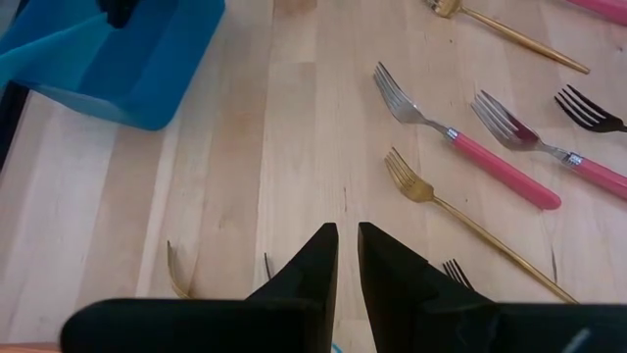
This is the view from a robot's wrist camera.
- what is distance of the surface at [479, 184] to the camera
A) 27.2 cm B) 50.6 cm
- A
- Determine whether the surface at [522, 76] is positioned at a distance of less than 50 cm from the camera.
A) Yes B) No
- A
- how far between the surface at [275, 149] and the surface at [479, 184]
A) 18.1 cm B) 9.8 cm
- A
